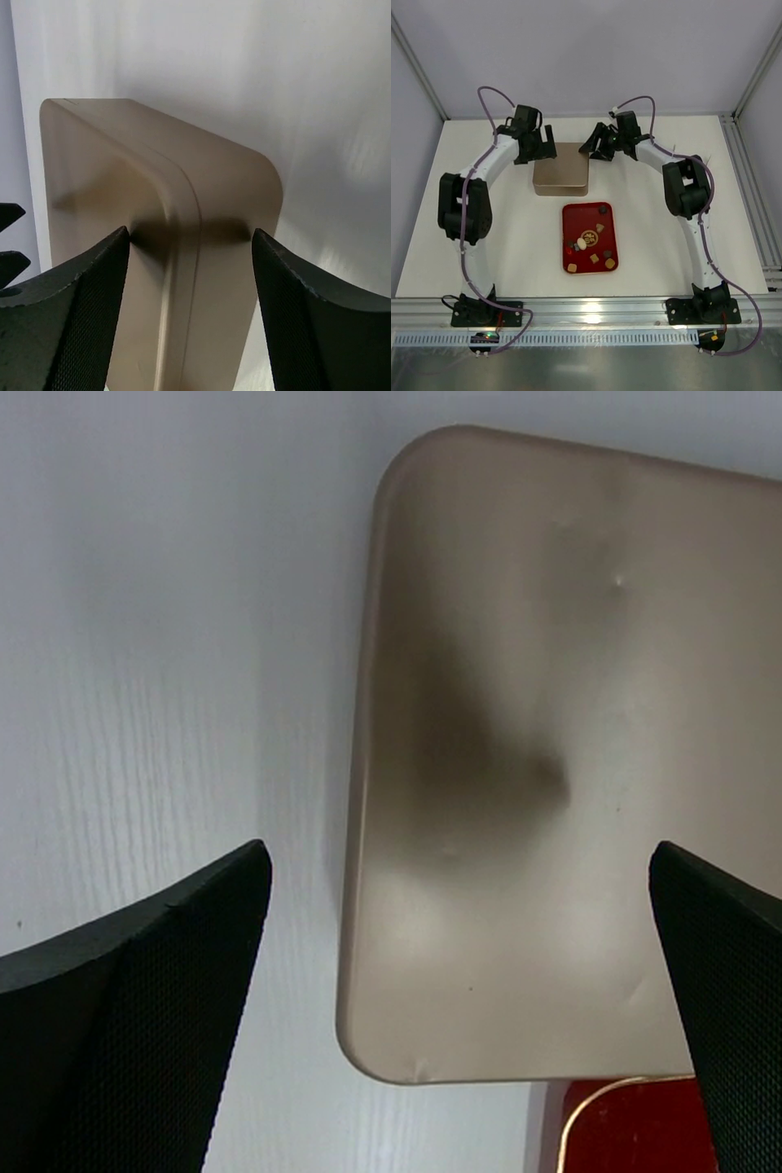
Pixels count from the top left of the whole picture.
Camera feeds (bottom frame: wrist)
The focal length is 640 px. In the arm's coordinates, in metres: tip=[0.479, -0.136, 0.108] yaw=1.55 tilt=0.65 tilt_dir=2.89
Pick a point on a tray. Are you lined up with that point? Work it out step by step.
Tray: pixel (618, 1132)
Going straight down, the gripper lands at: (444, 831)
Gap right in the image ≈ 0.093 m
Gap up in the image ≈ -0.178 m
Image right, in the arm's axes = (cos(yaw), sin(yaw)) = (cos(1.55), sin(1.55)) = (0.021, 1.000)
Image up, in the arm's axes = (-sin(yaw), cos(yaw)) = (-1.000, 0.021)
Move = gap right · image right + gap up · image up = 0.093 · (0.021, 1.000) + (-0.178) · (-1.000, 0.021) = (0.180, 0.089) m
New position = tip + move = (0.479, -0.136) + (0.180, 0.089) = (0.659, -0.047) m
Distance to move = √(0.180² + 0.089²) = 0.201 m
Lined up (within 0.02 m)? 0.201 ≥ 0.02, so no
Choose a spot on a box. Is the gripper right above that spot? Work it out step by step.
Box: pixel (635, 718)
Going straight down, the gripper lands at: (444, 831)
Gap right in the image ≈ 0.051 m
Gap up in the image ≈ 0.030 m
Image right, in the arm's axes = (cos(yaw), sin(yaw)) = (cos(1.55), sin(1.55)) = (0.021, 1.000)
Image up, in the arm's axes = (-sin(yaw), cos(yaw)) = (-1.000, 0.021)
Move = gap right · image right + gap up · image up = 0.051 · (0.021, 1.000) + 0.030 · (-1.000, 0.021) = (-0.029, 0.052) m
New position = tip + move = (0.479, -0.136) + (-0.029, 0.052) = (0.450, -0.084) m
Distance to move = √((-0.029)² + 0.052²) = 0.060 m
Lined up (within 0.02 m)? 0.060 ≥ 0.02, so no
